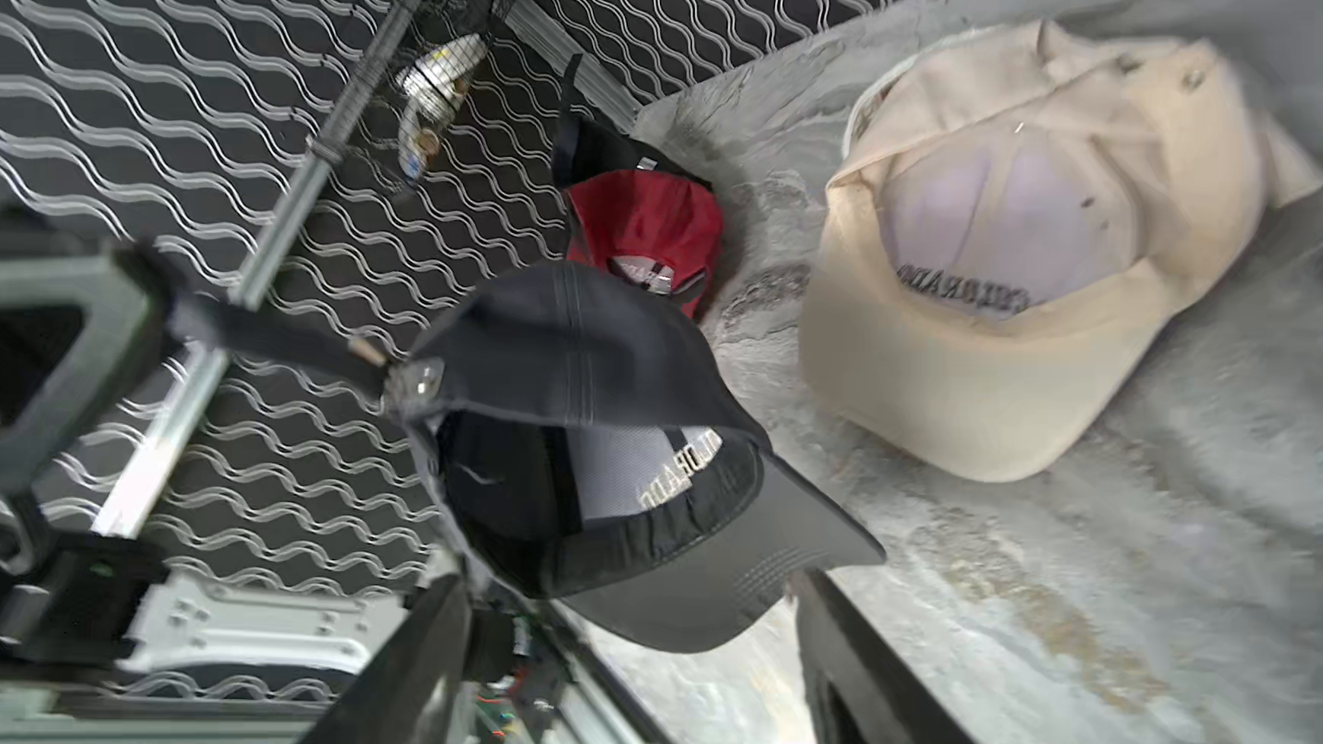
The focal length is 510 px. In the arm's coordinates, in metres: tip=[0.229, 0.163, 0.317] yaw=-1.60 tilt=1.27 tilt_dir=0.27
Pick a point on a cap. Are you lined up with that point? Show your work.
Cap: pixel (1050, 189)
Going straight down, the gripper lands at: (1044, 709)
Error right in the picture ≈ 0.123 m
Error up in the picture ≈ 0.248 m
Picture right, in the arm's axes = (cos(yaw), sin(yaw)) = (cos(-1.60), sin(-1.60)) = (-0.029, -1.000)
Picture up, in the arm's axes = (-sin(yaw), cos(yaw)) = (1.000, -0.029)
Move = error right × picture right + error up × picture up = 0.123 × (-0.029, -1.000) + 0.248 × (1.000, -0.029) = (0.244, -0.130) m
New position = tip + move = (0.229, 0.163) + (0.244, -0.130) = (0.473, 0.033) m
Length of the move = √(0.244² + (-0.130)²) = 0.276 m
Lined up (within 0.02 m)? 0.276 ≥ 0.02, so no
